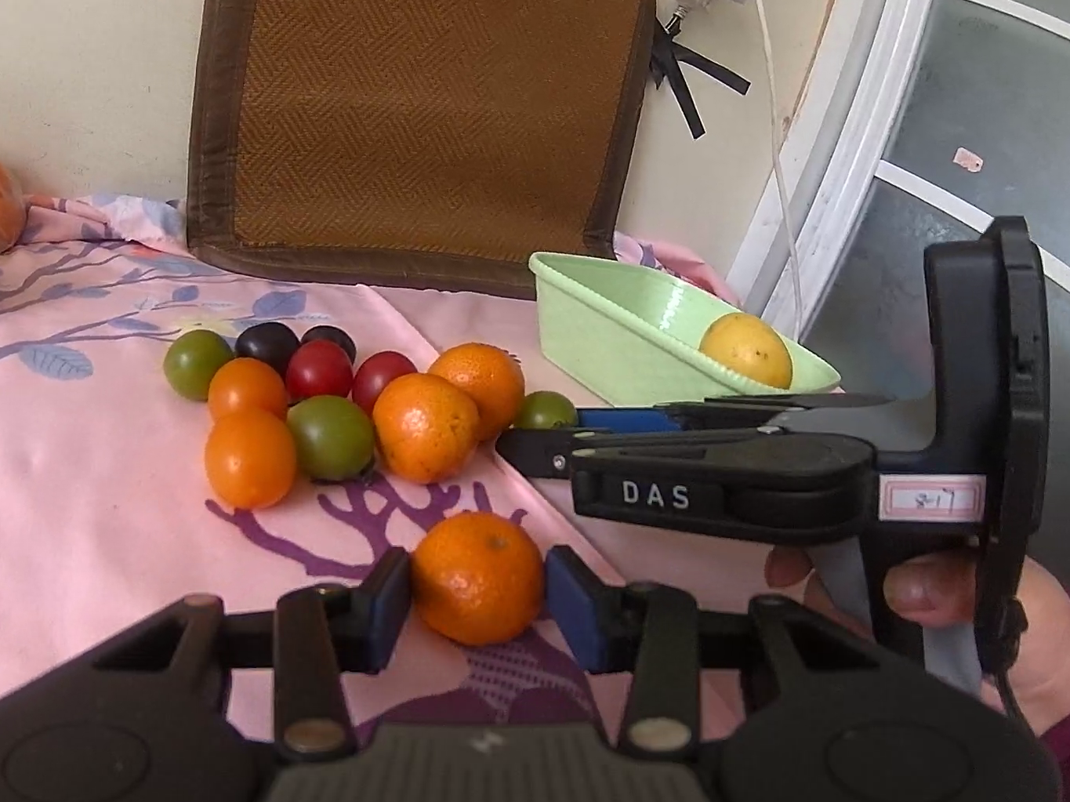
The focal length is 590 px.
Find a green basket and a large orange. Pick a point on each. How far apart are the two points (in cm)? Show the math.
Green basket: at (626, 329), depth: about 27.7 cm
Large orange: at (478, 584), depth: about 14.1 cm
Gap across the image: about 11.1 cm
Depth gap = 27.7 - 14.1 = 13.6 cm
Straight-line distance = sqrt(gap across the image^2 + depth gap^2) = sqrt(11.1^2 + 13.6^2) = 17.6 cm
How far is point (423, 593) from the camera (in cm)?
14.6
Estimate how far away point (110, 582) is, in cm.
13.3
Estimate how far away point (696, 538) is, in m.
0.232
